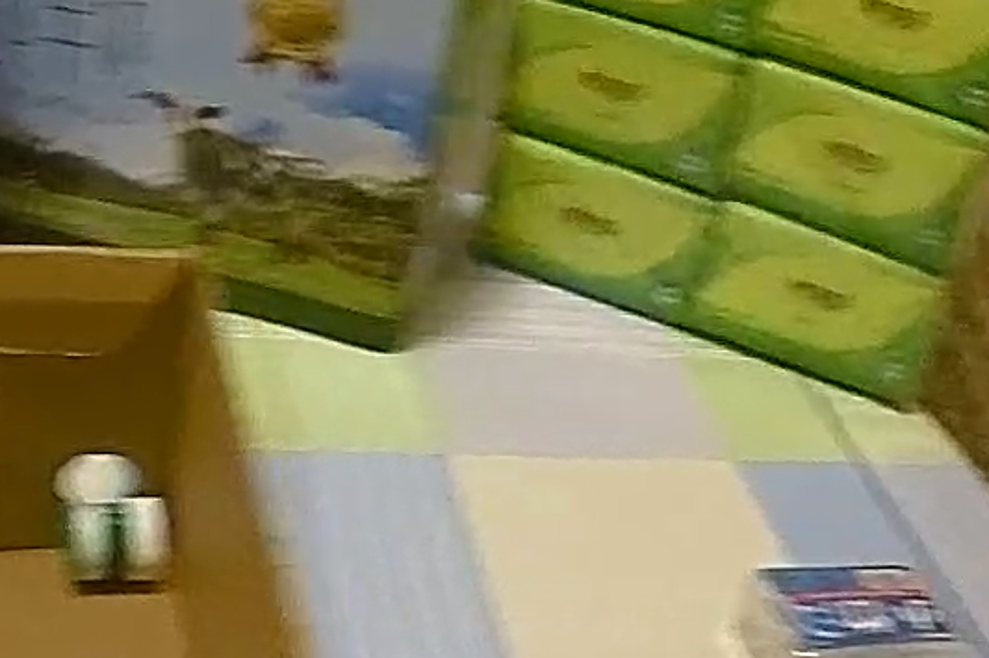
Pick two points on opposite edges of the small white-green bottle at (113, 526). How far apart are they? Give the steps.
Physical size ≈ 5.1 cm
Edges: (104, 452), (121, 588)
Apparent size = sqrt((121 - 104)^2 + (588 - 452)^2) = 137 px
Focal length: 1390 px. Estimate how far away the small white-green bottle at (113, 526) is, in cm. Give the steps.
Depth = focal length * physical size / apparent size = 1390 * 5.1 / 137 = 51.7 cm
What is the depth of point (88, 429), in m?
0.497
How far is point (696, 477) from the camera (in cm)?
64.7
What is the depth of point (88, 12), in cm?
62.3
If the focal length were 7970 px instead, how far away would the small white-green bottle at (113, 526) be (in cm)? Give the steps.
Depth = focal length * physical size / apparent size = 7970 * 5.1 / 137 = 296.7 cm
